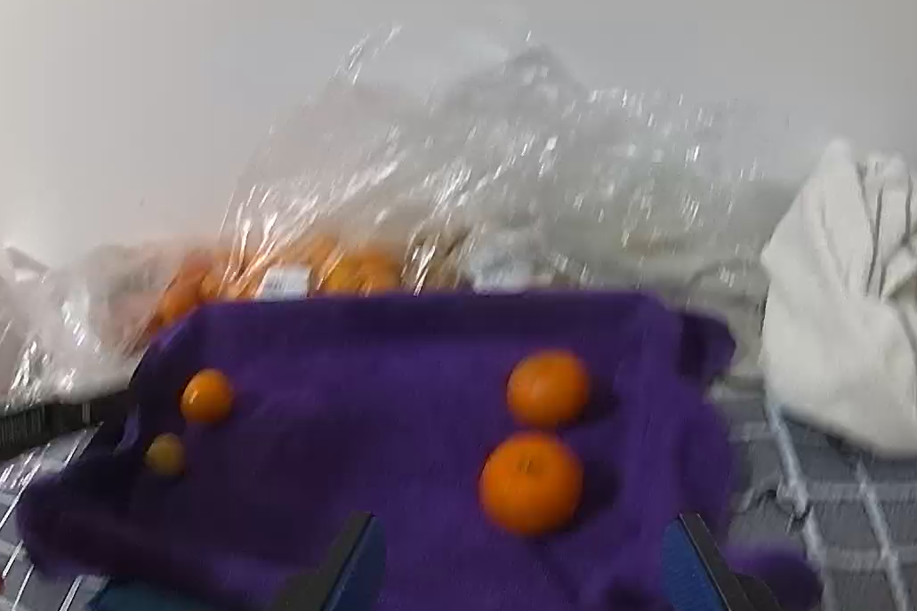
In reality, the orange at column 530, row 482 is 0.042 m wide.
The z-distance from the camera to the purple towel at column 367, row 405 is 0.309 m.
